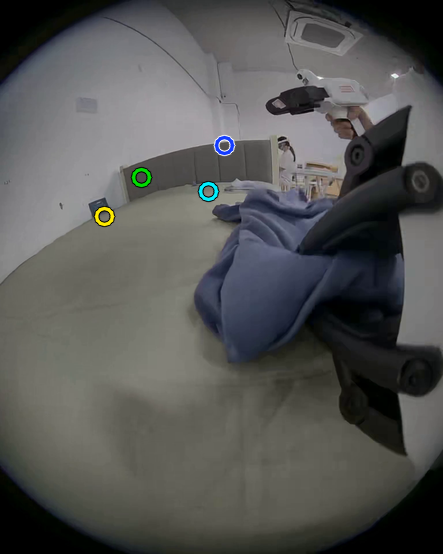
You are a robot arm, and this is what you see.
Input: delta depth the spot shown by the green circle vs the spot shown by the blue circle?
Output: About 18.9 cm
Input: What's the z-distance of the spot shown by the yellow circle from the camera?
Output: About 70.4 cm
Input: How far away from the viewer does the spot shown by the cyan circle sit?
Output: About 69.9 cm
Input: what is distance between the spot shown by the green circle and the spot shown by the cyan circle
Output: About 70.5 cm
